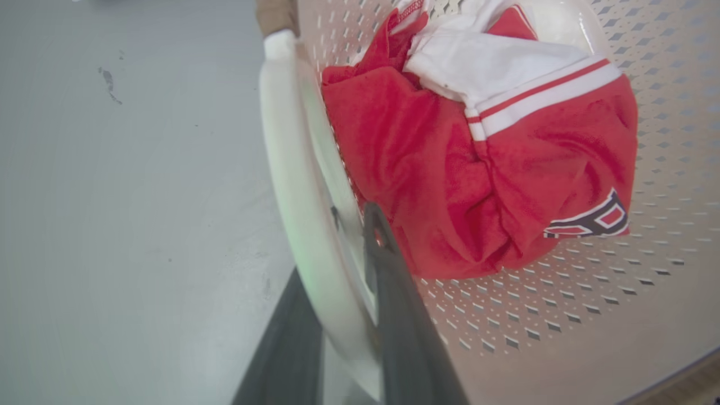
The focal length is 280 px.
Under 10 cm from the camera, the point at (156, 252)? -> Nope
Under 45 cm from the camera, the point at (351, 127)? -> Yep
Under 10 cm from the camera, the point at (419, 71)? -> Nope
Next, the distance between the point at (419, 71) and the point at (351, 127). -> Approx. 6.5 cm
